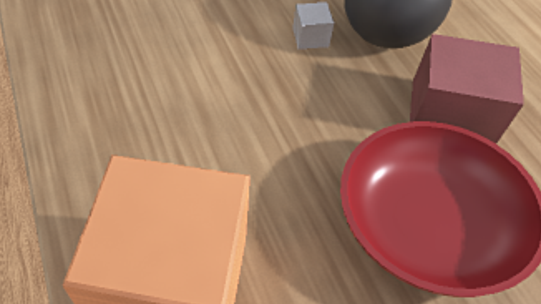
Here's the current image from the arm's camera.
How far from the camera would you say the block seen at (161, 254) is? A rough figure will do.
It's 17 cm away.

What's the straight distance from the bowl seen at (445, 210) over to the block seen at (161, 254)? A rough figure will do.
14 cm or so.

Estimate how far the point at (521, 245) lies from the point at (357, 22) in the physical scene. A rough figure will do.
Somewhere around 14 cm.

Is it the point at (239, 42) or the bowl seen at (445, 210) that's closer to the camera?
The bowl seen at (445, 210) is closer.

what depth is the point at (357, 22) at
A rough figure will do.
I'd say 29 cm.

